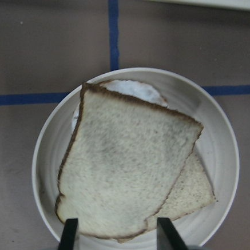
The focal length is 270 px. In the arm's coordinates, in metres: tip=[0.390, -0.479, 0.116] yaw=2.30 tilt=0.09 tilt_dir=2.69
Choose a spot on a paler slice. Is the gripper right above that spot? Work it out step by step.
Paler slice: at (194, 197)
Where the gripper would land: (103, 194)
Offset right in the image ≈ 0.092 m
Offset up in the image ≈ -0.013 m
Image right, in the arm's axes = (cos(yaw), sin(yaw)) = (cos(2.30), sin(2.30)) = (-0.666, 0.746)
Image up, in the arm's axes = (-sin(yaw), cos(yaw)) = (-0.746, -0.666)
Move = offset right * image right + offset up * image up = 0.092 * (-0.666, 0.746) + (-0.013) * (-0.746, -0.666) = (-0.052, 0.077) m
Target = tip + move = (0.390, -0.479) + (-0.052, 0.077) = (0.338, -0.402) m
Length of the move = sqrt((-0.052)^2 + 0.077^2) = 0.093 m
Lined up (within 0.02 m)? 0.093 >= 0.02, so no
